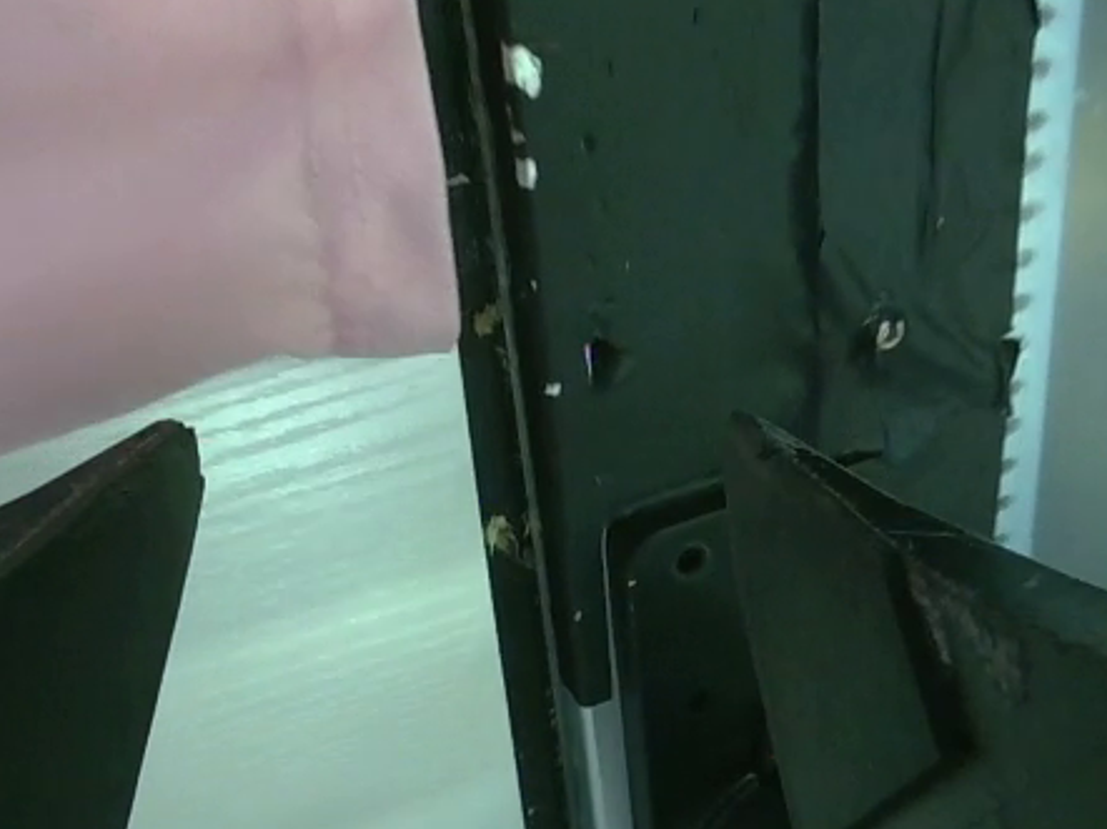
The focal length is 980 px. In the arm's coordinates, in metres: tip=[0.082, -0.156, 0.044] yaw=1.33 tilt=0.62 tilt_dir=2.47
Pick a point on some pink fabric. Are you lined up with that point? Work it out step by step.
Pink fabric: pixel (33, 111)
Spot straight below the gripper: (402, 363)
Error right in the picture ≈ -0.058 m
Error up in the picture ≈ 0.050 m
Picture right, in the arm's axes = (cos(yaw), sin(yaw)) = (cos(1.33), sin(1.33)) = (0.238, 0.971)
Picture up, in the arm's axes = (-sin(yaw), cos(yaw)) = (-0.971, 0.238)
Move = error right · picture right + error up · picture up = -0.058 · (0.238, 0.971) + 0.050 · (-0.971, 0.238) = (-0.062, -0.044) m
Target = tip + move = (0.082, -0.156) + (-0.062, -0.044) = (0.020, -0.200) m
Length of the move = √((-0.062)² + (-0.044)²) = 0.076 m
Lined up (within 0.02 m)? 0.076 ≥ 0.02, so no
